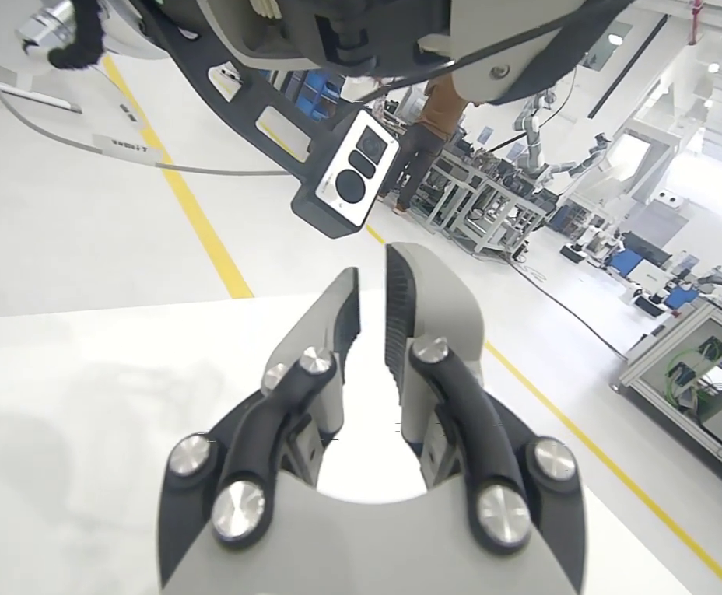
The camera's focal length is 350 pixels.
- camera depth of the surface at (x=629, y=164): 523.1 centimeters
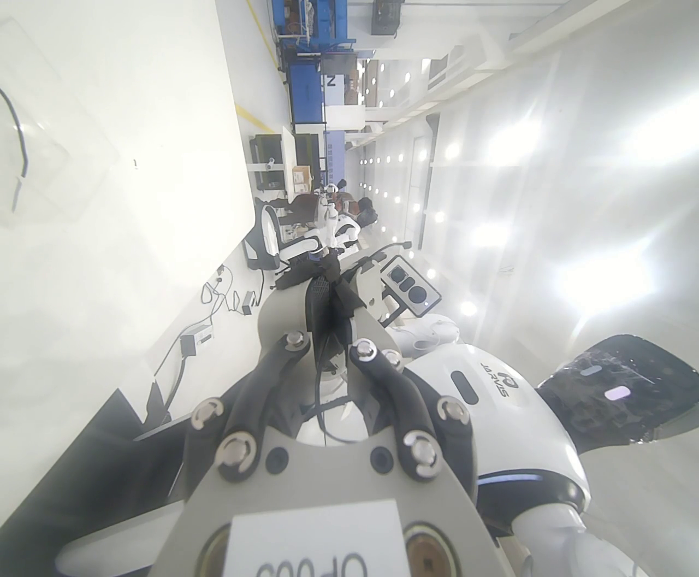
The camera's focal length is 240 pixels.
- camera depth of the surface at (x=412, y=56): 451.0 centimeters
